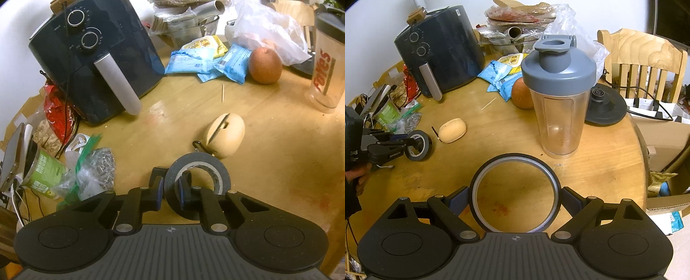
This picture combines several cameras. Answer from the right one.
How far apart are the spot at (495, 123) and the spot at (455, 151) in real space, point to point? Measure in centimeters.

approx 11.3 centimeters

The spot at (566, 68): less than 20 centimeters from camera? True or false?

true

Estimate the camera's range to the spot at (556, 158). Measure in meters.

The spot at (556, 158) sits about 0.289 meters away.

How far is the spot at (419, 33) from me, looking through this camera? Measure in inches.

Approximately 12.3 inches.

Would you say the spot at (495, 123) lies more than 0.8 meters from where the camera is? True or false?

false

